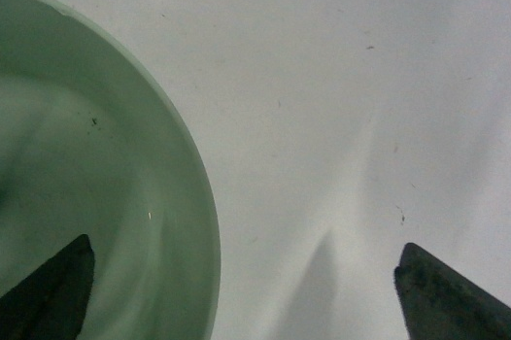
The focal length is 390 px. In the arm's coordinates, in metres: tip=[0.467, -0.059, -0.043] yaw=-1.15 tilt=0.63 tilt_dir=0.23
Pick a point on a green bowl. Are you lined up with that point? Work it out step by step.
Green bowl: at (28, 163)
Spot straight below the gripper: (225, 241)
Gap right in the picture ≈ -0.061 m
Gap up in the picture ≈ 0.023 m
Picture right, in the arm's axes = (cos(yaw), sin(yaw)) = (cos(-1.15), sin(-1.15)) = (0.408, -0.913)
Picture up, in the arm's axes = (-sin(yaw), cos(yaw)) = (0.913, 0.408)
Move = gap right · picture right + gap up · picture up = -0.061 · (0.408, -0.913) + 0.023 · (0.913, 0.408) = (-0.004, 0.065) m
New position = tip + move = (0.467, -0.059) + (-0.004, 0.065) = (0.463, 0.006) m
Distance to move = √((-0.004)² + 0.065²) = 0.065 m
Lined up (within 0.02 m)? 0.065 ≥ 0.02, so no
